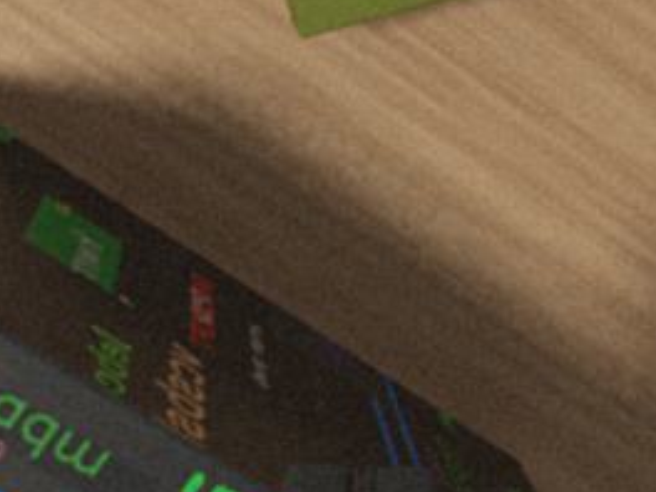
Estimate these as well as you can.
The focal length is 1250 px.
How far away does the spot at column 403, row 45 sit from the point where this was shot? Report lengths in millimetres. about 258 mm
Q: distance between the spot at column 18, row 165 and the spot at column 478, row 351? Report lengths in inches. about 4 in
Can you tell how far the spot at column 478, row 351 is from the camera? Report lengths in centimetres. about 28 cm
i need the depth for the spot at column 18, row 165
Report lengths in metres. about 0.24 m
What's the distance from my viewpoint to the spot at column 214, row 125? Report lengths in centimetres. about 26 cm
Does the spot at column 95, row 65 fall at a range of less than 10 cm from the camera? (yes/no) no
